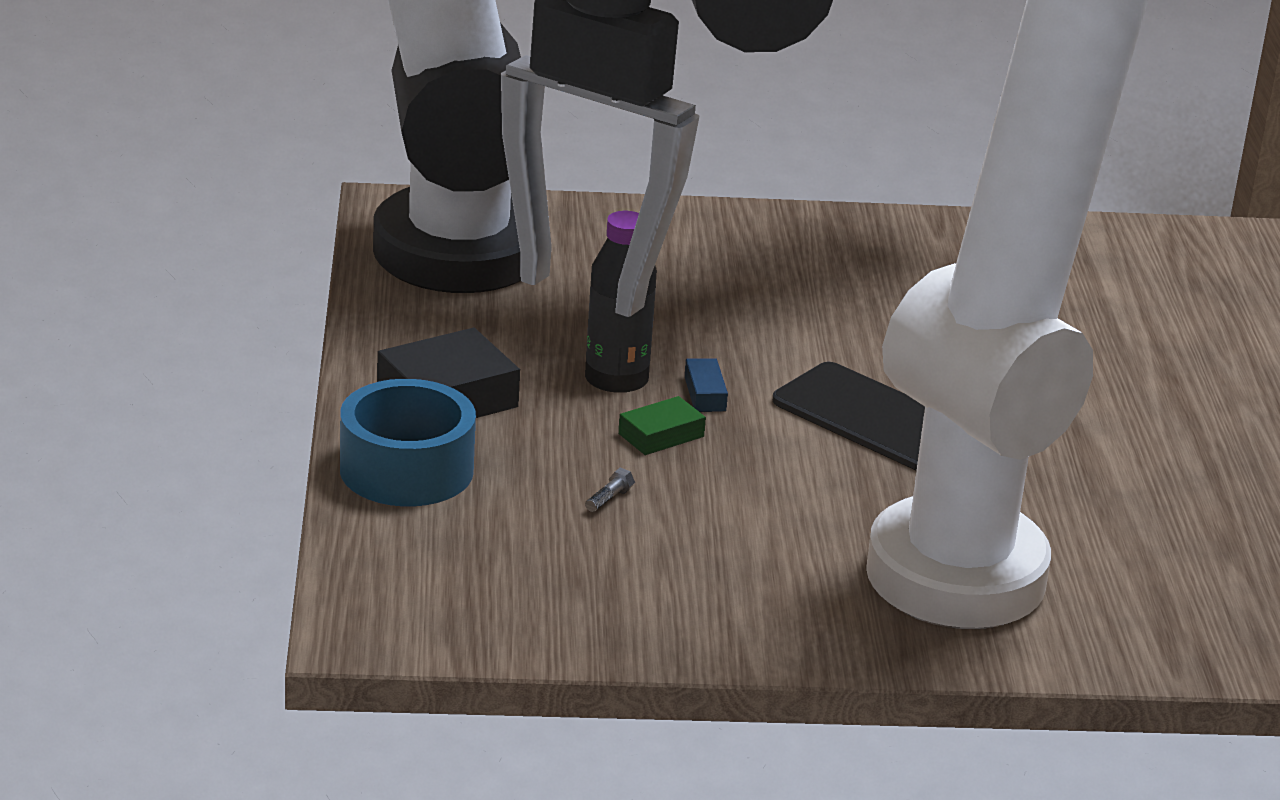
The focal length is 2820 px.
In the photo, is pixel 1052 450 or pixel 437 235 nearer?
pixel 1052 450

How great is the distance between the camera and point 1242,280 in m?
2.367

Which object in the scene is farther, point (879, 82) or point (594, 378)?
point (879, 82)

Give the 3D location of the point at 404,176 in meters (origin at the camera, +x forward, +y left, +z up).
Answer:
(4.414, 0.369, 0.350)

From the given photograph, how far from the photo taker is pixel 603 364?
7.001 feet

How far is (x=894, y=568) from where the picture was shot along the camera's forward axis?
1.904m

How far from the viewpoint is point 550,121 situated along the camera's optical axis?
4620mm

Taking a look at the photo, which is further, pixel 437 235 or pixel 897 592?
pixel 437 235

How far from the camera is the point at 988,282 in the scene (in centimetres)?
180.7

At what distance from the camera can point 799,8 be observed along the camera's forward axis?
2.059 meters

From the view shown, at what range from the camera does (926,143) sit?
15.219 ft

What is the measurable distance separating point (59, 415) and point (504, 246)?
1629 millimetres

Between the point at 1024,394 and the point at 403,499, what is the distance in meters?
0.453

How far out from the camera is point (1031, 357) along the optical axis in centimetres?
180.5

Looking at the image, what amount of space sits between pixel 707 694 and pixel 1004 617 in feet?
0.714

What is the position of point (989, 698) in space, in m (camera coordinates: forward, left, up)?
(1.844, -0.229, -0.195)

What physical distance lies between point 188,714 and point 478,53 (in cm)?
125.7
